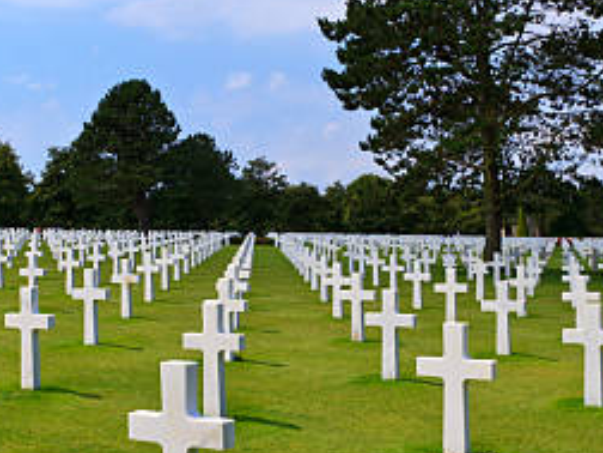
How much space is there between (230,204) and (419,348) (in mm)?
61542

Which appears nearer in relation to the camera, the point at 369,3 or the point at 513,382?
the point at 513,382

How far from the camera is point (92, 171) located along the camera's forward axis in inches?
2610

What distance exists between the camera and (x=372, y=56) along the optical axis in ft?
101

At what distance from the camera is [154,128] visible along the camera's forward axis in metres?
68.0

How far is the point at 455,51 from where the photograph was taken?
29.7 meters

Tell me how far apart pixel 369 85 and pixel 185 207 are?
41564mm

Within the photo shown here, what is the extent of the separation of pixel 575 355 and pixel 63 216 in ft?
203

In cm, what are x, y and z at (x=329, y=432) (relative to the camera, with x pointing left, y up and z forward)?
(-20, -153, 707)

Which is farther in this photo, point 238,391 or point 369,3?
point 369,3

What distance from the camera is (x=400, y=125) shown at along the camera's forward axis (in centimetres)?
3069

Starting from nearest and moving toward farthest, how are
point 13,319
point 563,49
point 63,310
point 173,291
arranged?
point 13,319 < point 63,310 < point 173,291 < point 563,49

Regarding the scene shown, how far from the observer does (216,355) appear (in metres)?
7.44

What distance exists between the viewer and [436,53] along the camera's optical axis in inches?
1201

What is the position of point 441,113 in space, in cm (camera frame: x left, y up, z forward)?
(-436, 354, 3062)

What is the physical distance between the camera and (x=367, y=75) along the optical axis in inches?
1214

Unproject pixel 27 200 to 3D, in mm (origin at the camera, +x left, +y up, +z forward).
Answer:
(20677, 1991, 70249)

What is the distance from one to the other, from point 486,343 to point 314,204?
6127cm

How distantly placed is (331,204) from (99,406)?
66.5 meters

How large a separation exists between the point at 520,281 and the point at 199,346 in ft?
33.1

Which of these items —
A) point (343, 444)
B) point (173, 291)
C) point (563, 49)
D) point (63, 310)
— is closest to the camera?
point (343, 444)

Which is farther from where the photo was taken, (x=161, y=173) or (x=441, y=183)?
(x=161, y=173)

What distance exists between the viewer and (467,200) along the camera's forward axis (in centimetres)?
3338
